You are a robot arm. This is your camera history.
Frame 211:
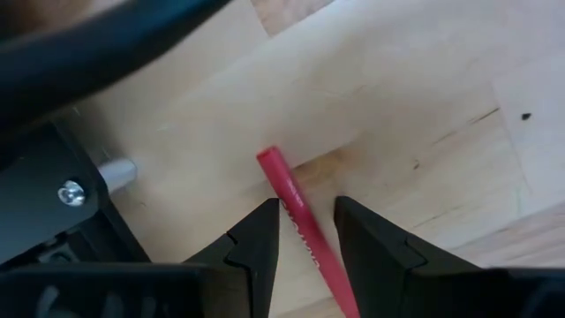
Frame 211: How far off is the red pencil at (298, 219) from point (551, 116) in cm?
8.2
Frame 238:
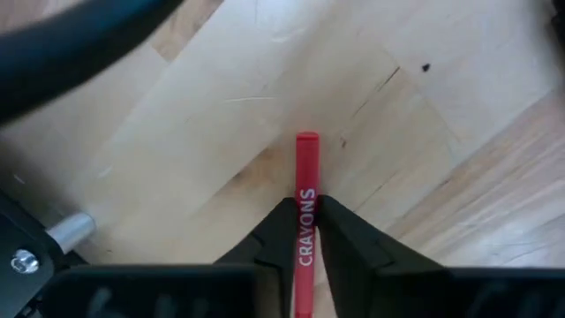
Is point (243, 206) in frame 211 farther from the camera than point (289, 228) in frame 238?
Yep
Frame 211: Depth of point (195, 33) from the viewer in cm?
9.2
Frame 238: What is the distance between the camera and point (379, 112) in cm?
8.9
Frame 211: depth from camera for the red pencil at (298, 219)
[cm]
10.3
